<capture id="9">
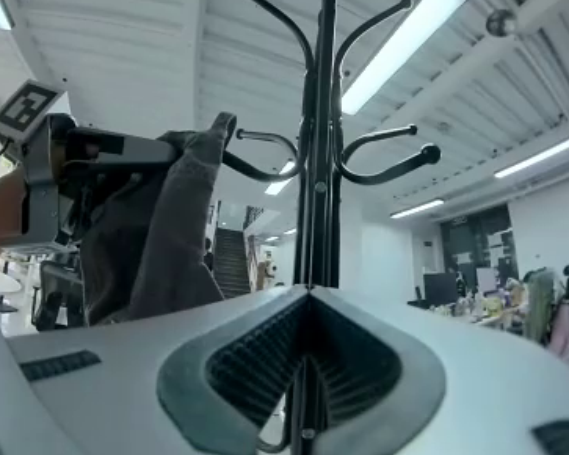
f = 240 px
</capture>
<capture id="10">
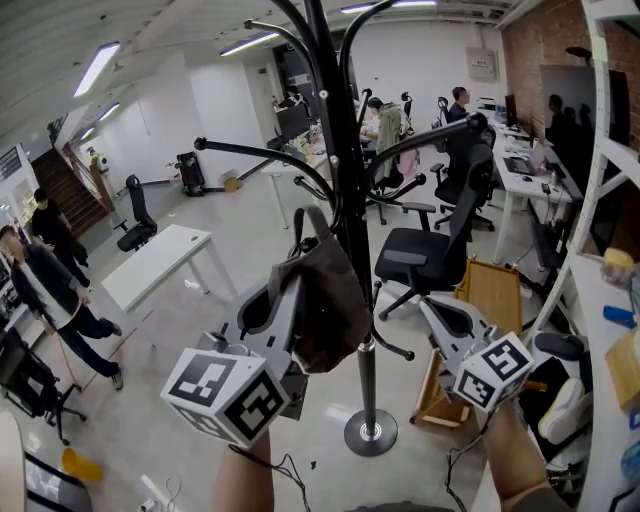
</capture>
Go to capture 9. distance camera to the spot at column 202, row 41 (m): 1.51
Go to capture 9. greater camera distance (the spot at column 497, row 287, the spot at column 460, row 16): spot at column 497, row 287
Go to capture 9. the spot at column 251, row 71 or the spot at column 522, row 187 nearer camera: spot at column 251, row 71
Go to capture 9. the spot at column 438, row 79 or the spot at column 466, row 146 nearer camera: spot at column 438, row 79
